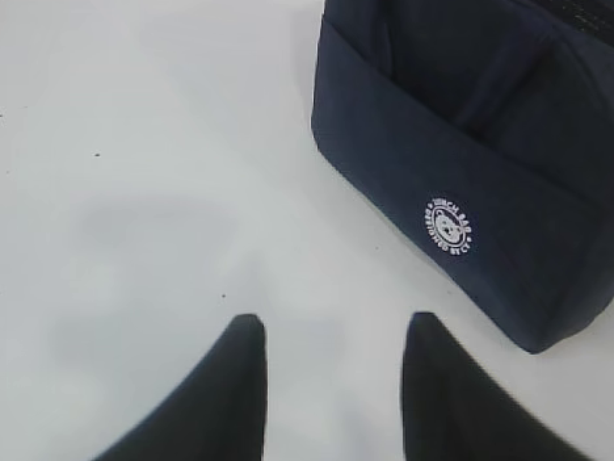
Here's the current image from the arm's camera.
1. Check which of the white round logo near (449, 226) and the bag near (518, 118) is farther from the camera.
Looks like the white round logo.
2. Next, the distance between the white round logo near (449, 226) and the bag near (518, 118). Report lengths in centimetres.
Roughly 8.3 centimeters.
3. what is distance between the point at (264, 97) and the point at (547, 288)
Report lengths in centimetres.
I'd say 27.1 centimeters.
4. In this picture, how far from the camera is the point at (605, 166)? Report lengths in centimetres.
27.3 centimeters, roughly.
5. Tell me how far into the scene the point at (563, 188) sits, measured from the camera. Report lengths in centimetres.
Its depth is about 29.5 centimeters.
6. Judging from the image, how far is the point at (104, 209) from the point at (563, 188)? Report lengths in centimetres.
Close to 29.4 centimeters.
